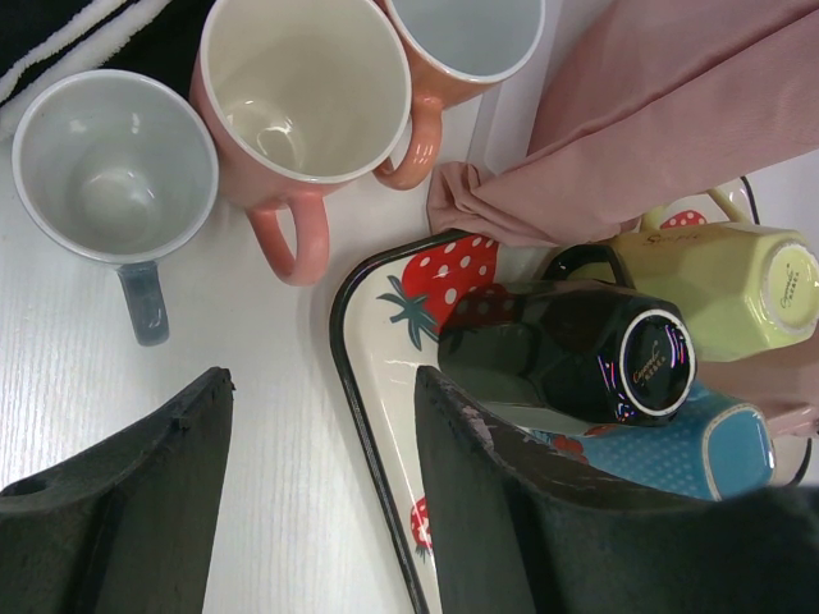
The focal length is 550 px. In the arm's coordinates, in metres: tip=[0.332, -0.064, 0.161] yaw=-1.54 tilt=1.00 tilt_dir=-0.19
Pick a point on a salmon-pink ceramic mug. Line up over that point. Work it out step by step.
Salmon-pink ceramic mug: at (302, 73)
Spot straight below the gripper: (230, 365)
Error right in the picture ≈ 0.024 m
Error up in the picture ≈ 0.137 m
Picture right, in the arm's axes = (cos(yaw), sin(yaw)) = (cos(-1.54), sin(-1.54)) = (0.031, -1.000)
Picture up, in the arm's axes = (-sin(yaw), cos(yaw)) = (1.000, 0.031)
Move = error right × picture right + error up × picture up = 0.024 × (0.031, -1.000) + 0.137 × (1.000, 0.031) = (0.138, -0.020) m
New position = tip + move = (0.332, -0.064) + (0.138, -0.020) = (0.470, -0.084) m
Length of the move = √(0.138² + (-0.020)²) = 0.139 m
Already lined up (within 0.02 m)? 0.139 ≥ 0.02, so no
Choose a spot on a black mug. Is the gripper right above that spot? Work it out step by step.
Black mug: at (566, 351)
Spot straight below the gripper: (230, 365)
Error right in the picture ≈ 0.133 m
Error up in the picture ≈ 0.007 m
Picture right, in the arm's axes = (cos(yaw), sin(yaw)) = (cos(-1.54), sin(-1.54)) = (0.031, -1.000)
Picture up, in the arm's axes = (-sin(yaw), cos(yaw)) = (1.000, 0.031)
Move = error right × picture right + error up × picture up = 0.133 × (0.031, -1.000) + 0.007 × (1.000, 0.031) = (0.011, -0.133) m
New position = tip + move = (0.332, -0.064) + (0.011, -0.133) = (0.343, -0.197) m
Length of the move = √(0.011² + (-0.133)²) = 0.133 m
Lined up (within 0.02 m)? 0.133 ≥ 0.02, so no
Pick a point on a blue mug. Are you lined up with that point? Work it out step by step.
Blue mug: at (701, 457)
Spot straight below the gripper: (230, 365)
Error right in the picture ≈ 0.208 m
Error up in the picture ≈ -0.044 m
Picture right, in the arm's axes = (cos(yaw), sin(yaw)) = (cos(-1.54), sin(-1.54)) = (0.031, -1.000)
Picture up, in the arm's axes = (-sin(yaw), cos(yaw)) = (1.000, 0.031)
Move = error right × picture right + error up × picture up = 0.208 × (0.031, -1.000) + (-0.044) × (1.000, 0.031) = (-0.038, -0.209) m
New position = tip + move = (0.332, -0.064) + (-0.038, -0.209) = (0.294, -0.273) m
Length of the move = √((-0.038)² + (-0.209)²) = 0.212 m
Lined up (within 0.02 m)? 0.212 ≥ 0.02, so no
